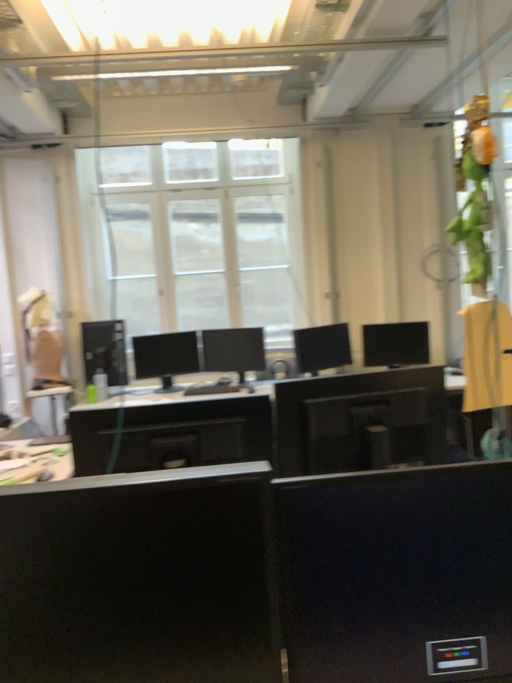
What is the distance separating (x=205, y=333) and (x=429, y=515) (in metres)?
3.97

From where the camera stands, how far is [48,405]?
445 cm

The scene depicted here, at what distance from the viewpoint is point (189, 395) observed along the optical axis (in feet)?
5.26

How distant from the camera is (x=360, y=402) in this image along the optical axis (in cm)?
166

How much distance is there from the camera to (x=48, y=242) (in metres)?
4.76

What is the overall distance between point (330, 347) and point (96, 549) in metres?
3.81

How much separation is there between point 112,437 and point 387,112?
4.24 metres

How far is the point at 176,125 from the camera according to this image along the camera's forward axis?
4.68 m

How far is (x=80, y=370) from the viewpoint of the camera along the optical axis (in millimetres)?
4664

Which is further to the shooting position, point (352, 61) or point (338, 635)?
point (352, 61)

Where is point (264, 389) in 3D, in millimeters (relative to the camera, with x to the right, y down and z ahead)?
(20, 142, 1632)

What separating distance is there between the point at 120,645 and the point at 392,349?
4109mm

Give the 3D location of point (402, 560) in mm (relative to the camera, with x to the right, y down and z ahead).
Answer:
(235, 356, 927)

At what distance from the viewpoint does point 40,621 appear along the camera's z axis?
0.84 metres

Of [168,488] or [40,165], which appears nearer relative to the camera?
[168,488]

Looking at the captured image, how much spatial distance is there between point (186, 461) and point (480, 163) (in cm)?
111

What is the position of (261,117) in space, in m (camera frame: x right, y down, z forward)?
(0.03, -1.80, 4.66)

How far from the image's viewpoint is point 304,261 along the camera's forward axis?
16.3 ft

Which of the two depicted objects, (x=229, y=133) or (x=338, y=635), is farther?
(x=229, y=133)

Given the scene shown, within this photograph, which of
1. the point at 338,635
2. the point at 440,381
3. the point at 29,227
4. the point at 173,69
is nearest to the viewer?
the point at 338,635

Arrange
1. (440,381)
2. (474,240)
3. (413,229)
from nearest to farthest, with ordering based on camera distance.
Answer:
(474,240)
(440,381)
(413,229)

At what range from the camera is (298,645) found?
0.92m

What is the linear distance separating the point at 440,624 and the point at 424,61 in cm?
363
